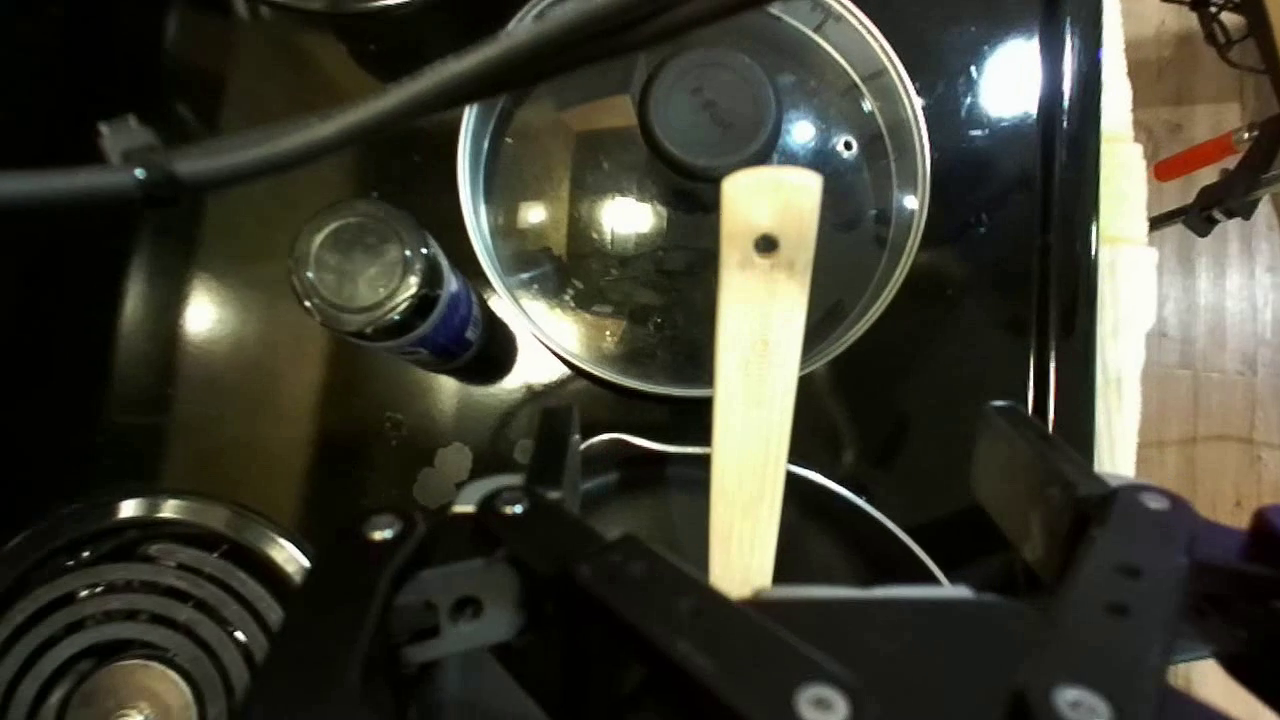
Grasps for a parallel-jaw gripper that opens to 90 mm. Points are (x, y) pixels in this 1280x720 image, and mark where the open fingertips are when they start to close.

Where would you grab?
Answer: [[332, 362], [446, 212]]

